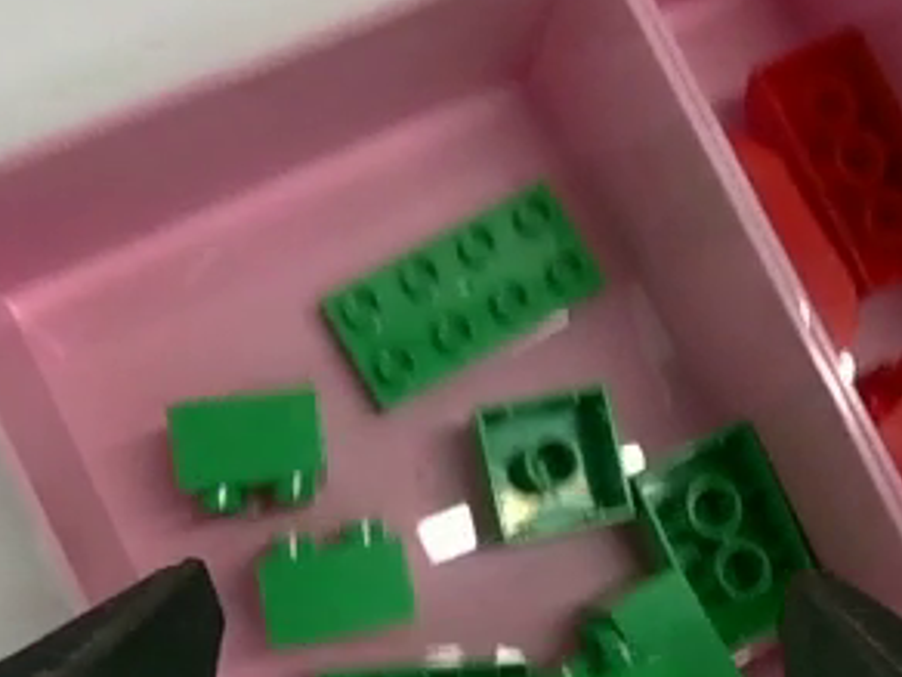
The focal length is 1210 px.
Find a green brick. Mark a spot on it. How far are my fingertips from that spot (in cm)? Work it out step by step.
Where the fingertips would meet: at (494, 597), depth ≈ 14.9 cm
Green brick: at (464, 292), depth ≈ 29.2 cm
Forward = object depth − fingertip depth = 29.2 − 14.9 = 14.3 cm
Right of the fingertips ≈ -1.4 cm
Down from the fingertips ≈ -5.6 cm
Total distance = √(forward² + right² + down²) = √(14.3² + (-1.4)² + (-5.6)²) = 15.4 cm
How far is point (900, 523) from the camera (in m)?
0.242
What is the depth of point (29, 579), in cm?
27.8
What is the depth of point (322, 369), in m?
0.293
